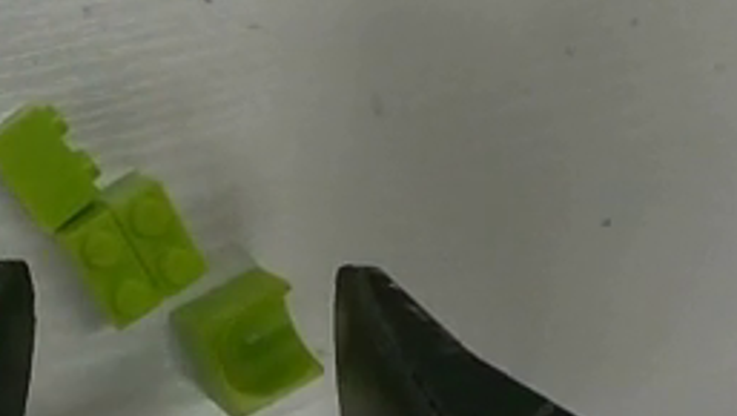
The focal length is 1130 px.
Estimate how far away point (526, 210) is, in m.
0.193
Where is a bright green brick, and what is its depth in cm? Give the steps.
Pixel: (242, 342)
Endpoints: (221, 287), (277, 400)
Apparent size = √((277 - 221)² + (400 - 287)²) = 126 px
True size ≈ 1.9 cm
Depth = focal length · true size / apparent size = 1130 · 1.9 / 126 = 17.0 cm
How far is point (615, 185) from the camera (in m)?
0.199
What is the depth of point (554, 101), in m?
0.193
